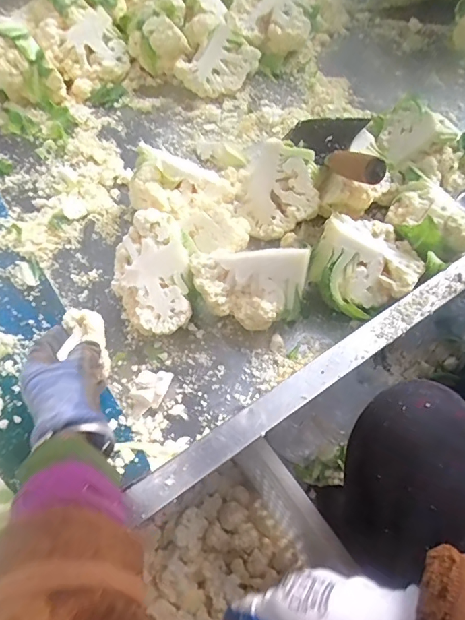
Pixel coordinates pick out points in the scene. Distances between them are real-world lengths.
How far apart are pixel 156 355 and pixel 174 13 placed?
2.347 ft

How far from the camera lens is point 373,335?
477 millimetres

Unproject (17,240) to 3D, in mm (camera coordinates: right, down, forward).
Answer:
(-312, -100, 649)

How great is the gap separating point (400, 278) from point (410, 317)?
0.148 ft

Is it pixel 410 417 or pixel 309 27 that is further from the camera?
pixel 309 27

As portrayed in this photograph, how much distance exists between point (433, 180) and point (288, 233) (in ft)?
0.707

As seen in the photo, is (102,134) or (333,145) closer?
(333,145)

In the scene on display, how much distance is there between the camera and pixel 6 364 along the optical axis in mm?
545

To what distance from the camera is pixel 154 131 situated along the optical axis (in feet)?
2.555

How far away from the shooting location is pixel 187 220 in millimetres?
608

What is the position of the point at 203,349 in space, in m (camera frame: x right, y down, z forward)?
(-0.035, 0.048, 0.540)

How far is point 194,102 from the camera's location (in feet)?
2.683

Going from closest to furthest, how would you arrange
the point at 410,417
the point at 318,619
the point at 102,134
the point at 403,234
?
the point at 318,619 < the point at 410,417 < the point at 403,234 < the point at 102,134

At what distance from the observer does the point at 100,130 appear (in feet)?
2.592

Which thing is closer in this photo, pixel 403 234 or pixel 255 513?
pixel 403 234

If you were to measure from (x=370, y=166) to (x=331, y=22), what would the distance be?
2.087 feet

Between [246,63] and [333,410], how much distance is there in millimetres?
622

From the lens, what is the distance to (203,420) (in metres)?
0.495

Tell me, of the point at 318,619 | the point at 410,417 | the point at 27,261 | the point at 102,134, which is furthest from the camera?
the point at 102,134

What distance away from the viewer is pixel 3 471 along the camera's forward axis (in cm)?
47.2

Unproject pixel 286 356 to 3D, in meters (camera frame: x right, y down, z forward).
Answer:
(0.064, 0.055, 0.529)

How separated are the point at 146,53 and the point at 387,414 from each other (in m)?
0.775

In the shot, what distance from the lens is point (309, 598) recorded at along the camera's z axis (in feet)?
1.121
